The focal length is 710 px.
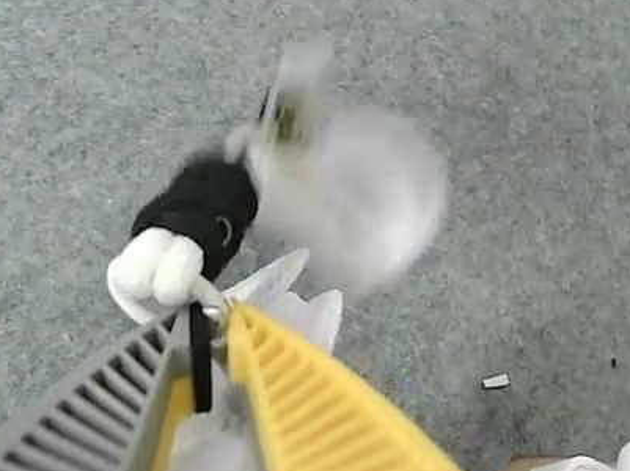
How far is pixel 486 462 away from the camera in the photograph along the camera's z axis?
0.349 meters

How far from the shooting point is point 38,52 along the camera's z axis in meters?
0.382

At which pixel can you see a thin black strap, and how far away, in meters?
(201,377), 0.123 meters

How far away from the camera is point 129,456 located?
91 mm

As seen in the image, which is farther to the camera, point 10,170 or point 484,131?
point 484,131

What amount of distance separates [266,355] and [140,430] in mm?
29

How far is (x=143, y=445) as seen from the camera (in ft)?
0.317

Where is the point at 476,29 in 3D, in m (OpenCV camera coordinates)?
(0.102, -0.131, 0.462)

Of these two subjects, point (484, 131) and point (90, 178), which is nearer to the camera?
point (90, 178)

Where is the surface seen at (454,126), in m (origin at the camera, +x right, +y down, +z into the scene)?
(0.081, -0.064, 0.426)

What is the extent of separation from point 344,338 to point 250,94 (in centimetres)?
14.8

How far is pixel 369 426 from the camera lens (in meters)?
0.099

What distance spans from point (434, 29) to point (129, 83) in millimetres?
195

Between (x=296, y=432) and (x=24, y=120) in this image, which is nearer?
(x=296, y=432)

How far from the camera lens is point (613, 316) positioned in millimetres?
398

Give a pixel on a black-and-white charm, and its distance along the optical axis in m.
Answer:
[198,214], 0.143 m

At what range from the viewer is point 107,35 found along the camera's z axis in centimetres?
39.8

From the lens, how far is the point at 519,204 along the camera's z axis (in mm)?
413

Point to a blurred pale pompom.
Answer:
[362,195]
